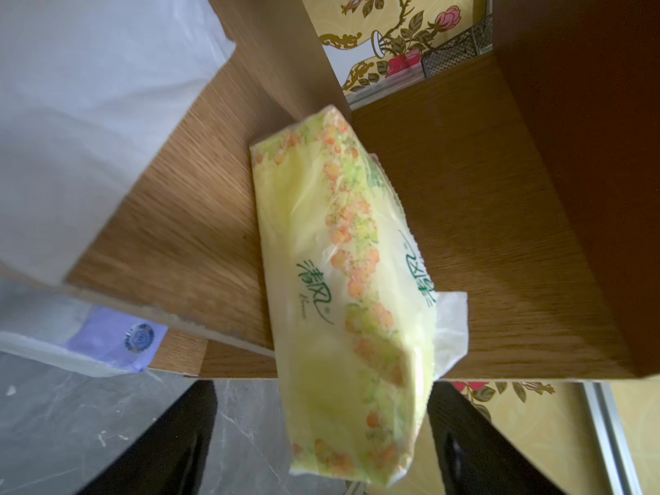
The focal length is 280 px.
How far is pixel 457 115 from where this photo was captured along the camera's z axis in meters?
0.245

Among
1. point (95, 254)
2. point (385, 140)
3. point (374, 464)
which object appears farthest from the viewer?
point (385, 140)

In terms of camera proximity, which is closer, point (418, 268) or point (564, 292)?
point (418, 268)

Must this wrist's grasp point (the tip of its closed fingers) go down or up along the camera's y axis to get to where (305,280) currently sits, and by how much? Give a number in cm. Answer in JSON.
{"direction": "up", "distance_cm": 3.7}

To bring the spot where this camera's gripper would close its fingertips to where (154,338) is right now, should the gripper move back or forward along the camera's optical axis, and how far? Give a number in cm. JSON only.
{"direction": "forward", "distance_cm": 6.8}

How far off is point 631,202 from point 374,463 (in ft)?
0.446

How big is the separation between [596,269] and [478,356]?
7.4 cm

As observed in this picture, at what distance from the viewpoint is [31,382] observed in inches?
6.50

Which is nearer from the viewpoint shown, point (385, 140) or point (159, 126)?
point (159, 126)

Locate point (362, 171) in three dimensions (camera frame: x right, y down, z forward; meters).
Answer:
(0.012, -0.027, 0.105)

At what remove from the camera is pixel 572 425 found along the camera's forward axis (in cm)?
45.2

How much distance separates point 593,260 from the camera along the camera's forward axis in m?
0.155

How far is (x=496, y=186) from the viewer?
0.202 metres

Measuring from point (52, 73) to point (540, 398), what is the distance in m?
0.637

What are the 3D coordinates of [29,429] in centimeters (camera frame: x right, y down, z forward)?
(-18.3, 10.3, 16.2)

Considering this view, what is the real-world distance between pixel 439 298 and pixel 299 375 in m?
0.068

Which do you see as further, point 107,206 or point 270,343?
point 270,343

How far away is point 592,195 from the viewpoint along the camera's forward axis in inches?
5.65

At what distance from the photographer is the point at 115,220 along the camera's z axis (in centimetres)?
6.8

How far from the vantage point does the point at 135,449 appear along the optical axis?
6.4 cm

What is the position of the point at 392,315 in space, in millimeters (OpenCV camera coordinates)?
(21, 21, 95)

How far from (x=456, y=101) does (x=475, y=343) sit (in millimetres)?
197

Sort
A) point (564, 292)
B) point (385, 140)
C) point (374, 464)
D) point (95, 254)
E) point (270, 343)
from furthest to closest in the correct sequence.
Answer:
point (385, 140) > point (564, 292) > point (270, 343) > point (374, 464) > point (95, 254)

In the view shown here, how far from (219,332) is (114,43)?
0.086 metres

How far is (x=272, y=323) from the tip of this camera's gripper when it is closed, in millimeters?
31

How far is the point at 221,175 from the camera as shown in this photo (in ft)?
0.348

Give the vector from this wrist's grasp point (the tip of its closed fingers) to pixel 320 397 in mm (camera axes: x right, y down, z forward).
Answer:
(1, 1, 1)
